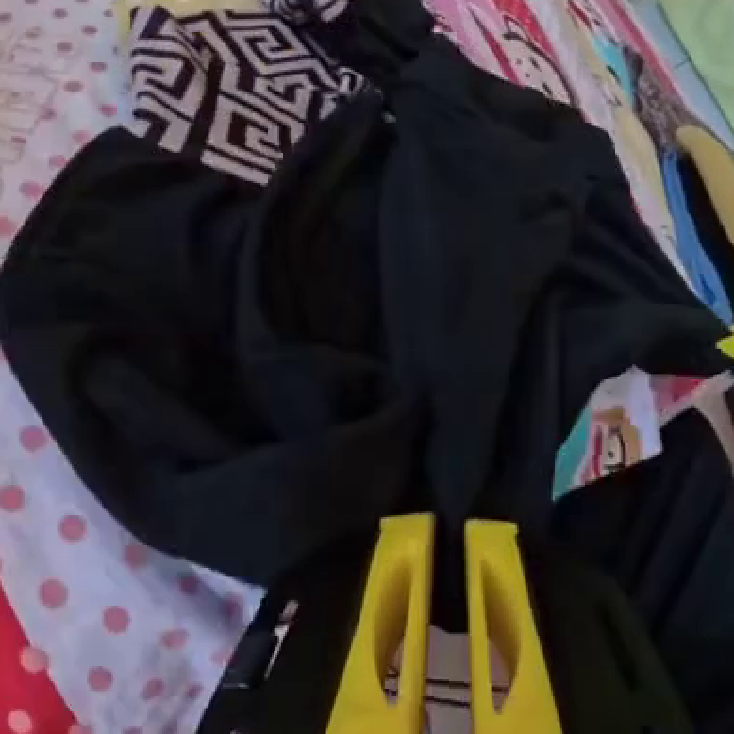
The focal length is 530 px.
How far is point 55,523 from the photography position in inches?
6.37

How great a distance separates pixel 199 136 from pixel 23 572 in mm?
209

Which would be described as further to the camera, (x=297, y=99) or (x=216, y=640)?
(x=297, y=99)

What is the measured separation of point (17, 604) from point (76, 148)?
0.19m

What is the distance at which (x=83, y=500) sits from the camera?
170 millimetres

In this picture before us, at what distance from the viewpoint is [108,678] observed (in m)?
0.16

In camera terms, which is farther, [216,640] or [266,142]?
[266,142]

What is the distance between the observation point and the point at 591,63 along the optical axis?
75.0 cm

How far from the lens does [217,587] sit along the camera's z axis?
0.621ft

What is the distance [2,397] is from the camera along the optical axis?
168mm

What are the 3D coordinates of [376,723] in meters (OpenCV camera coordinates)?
(0.000, 0.050, 0.065)

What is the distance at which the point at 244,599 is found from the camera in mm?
195

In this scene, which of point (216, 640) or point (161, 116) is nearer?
point (216, 640)

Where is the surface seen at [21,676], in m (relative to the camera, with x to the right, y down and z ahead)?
(-0.120, 0.090, 0.137)

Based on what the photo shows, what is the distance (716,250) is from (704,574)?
49.0 centimetres

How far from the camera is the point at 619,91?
783 millimetres

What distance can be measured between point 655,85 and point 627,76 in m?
0.09

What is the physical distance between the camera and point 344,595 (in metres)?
0.09

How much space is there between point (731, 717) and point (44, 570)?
1.691 feet

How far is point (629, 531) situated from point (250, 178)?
1.602ft

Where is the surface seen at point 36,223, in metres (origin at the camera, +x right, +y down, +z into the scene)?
(-0.131, -0.065, 0.196)
